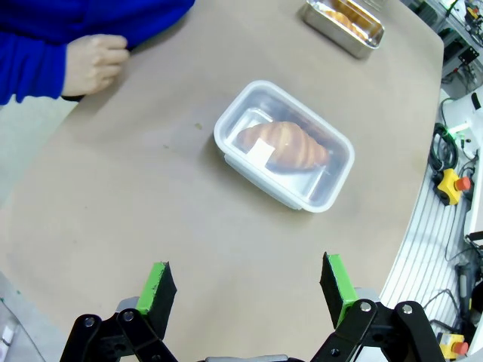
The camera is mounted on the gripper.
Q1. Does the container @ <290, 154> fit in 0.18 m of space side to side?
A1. Yes

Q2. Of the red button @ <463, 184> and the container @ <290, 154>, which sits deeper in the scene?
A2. red button

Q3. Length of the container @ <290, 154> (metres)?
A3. 0.194

